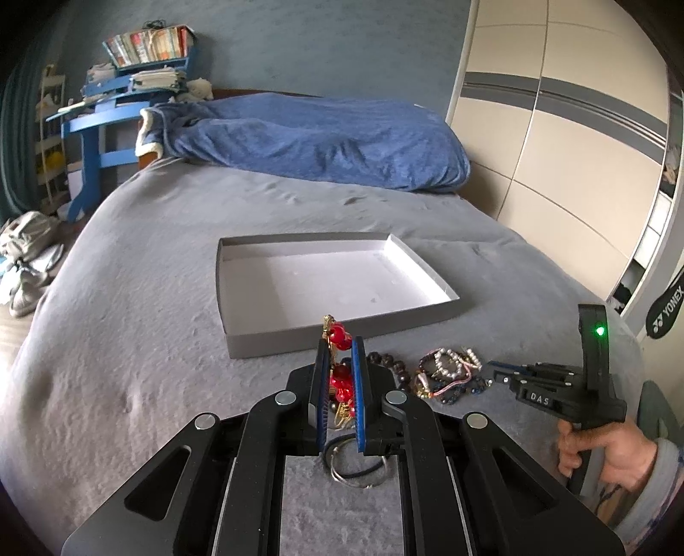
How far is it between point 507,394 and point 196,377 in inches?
13.13

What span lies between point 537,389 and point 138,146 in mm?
1158

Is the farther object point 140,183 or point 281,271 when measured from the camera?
point 140,183

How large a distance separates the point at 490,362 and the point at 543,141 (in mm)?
1521

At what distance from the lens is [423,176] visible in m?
0.96

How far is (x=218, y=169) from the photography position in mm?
771

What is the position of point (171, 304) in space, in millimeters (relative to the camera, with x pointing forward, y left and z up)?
(263, 202, -26)

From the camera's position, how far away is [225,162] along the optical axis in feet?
2.65

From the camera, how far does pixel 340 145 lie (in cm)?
92.5

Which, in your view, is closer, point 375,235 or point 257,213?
point 375,235

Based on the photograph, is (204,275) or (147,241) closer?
(204,275)

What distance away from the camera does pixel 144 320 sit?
232 millimetres

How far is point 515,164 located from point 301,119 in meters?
1.27

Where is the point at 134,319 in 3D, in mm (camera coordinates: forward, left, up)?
(227, 235, -41)

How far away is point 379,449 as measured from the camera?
64mm

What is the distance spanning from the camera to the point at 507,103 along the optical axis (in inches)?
46.33

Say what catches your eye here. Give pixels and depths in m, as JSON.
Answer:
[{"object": "red-beaded ornament", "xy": [341, 377], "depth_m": 0.119}]

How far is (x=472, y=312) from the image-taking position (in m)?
0.37
